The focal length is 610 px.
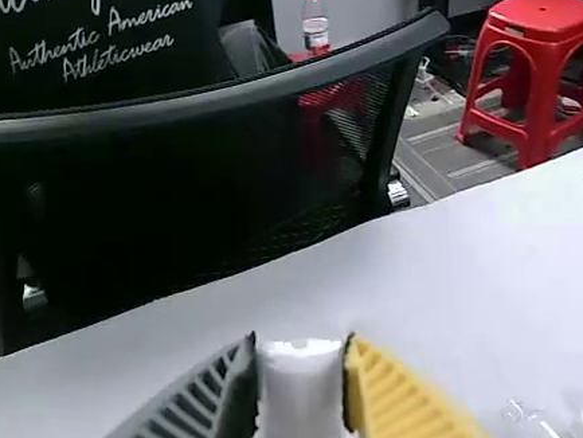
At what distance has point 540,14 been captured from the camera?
1623 millimetres

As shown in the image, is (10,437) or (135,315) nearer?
(10,437)

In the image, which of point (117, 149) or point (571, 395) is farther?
point (117, 149)

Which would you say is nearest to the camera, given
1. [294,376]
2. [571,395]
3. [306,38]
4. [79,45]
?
[294,376]

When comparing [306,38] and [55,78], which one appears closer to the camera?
[55,78]

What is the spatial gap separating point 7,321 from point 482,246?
131.4cm

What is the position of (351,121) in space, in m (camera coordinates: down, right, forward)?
(-0.104, 0.064, 0.641)

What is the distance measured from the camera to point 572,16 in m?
1.592

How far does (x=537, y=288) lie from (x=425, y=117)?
154.5 centimetres

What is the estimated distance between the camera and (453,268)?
0.561 meters

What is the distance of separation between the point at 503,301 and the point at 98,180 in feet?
1.253

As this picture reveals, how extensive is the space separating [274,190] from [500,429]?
333 mm

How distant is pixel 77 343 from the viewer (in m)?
0.542

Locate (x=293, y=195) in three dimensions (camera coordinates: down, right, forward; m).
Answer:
(-0.027, 0.002, 0.684)

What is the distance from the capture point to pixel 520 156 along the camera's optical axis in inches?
70.20

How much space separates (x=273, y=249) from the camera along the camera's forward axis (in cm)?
71.1

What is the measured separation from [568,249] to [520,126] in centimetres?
129.1

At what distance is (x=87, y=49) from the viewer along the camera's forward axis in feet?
2.761

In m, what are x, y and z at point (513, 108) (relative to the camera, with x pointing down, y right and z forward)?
(-0.359, 0.720, 1.937)

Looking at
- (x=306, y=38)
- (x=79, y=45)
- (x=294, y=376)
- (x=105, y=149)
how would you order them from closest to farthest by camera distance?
(x=294, y=376)
(x=105, y=149)
(x=79, y=45)
(x=306, y=38)

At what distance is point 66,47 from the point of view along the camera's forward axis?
833 millimetres

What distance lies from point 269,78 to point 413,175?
1.353 m

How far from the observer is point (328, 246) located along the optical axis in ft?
1.970
